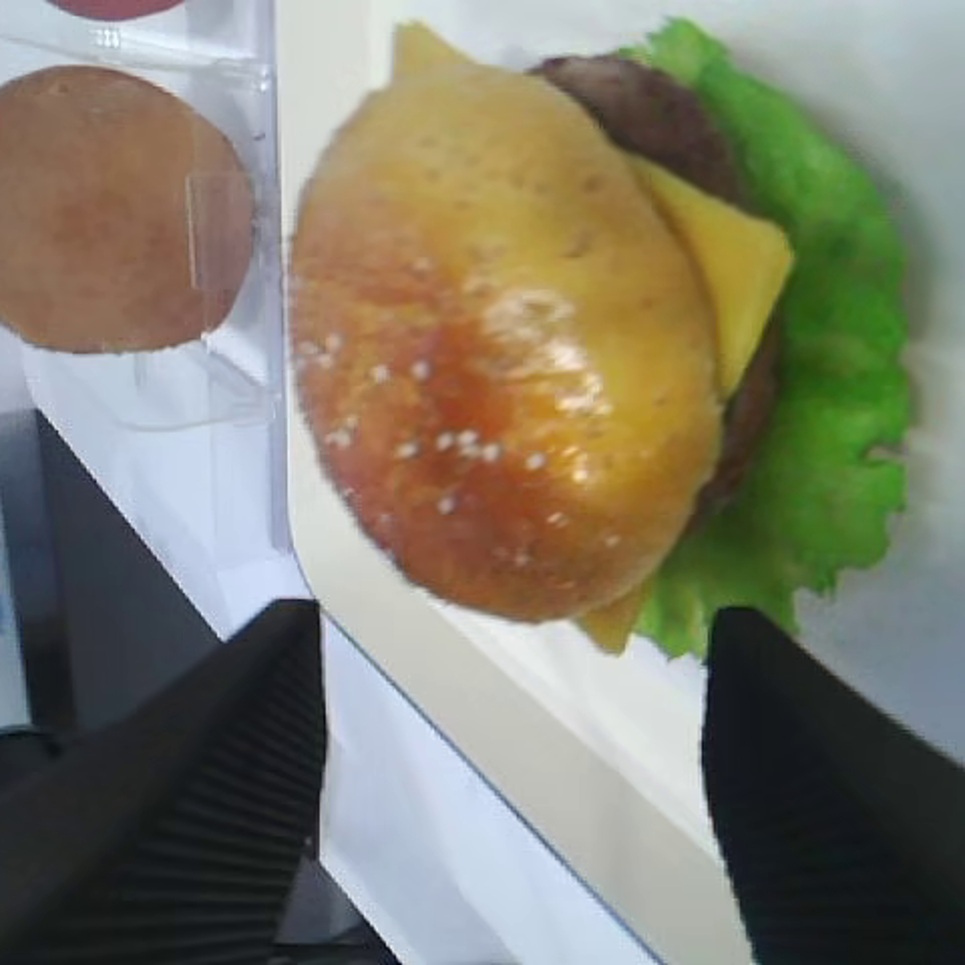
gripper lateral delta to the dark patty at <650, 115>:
right by 19 millimetres
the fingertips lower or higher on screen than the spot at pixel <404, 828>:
higher
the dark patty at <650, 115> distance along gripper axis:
52 millimetres
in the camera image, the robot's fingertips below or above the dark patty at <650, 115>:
below
